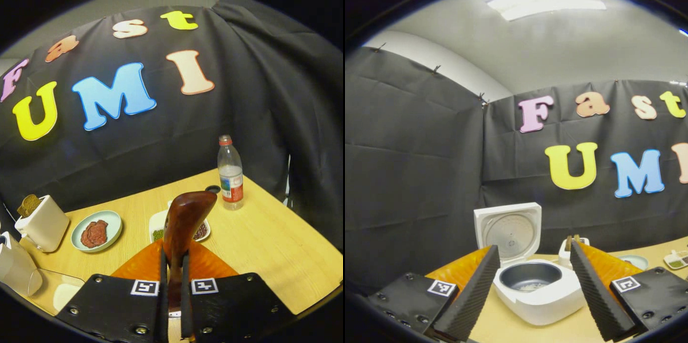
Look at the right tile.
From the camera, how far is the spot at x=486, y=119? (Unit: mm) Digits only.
1456
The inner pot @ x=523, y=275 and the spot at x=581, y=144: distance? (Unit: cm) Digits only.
94
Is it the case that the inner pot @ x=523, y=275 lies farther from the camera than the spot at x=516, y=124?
No
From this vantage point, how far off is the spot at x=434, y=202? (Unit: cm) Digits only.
87
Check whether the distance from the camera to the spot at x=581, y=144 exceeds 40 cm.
Yes
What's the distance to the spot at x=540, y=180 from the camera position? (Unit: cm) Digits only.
108
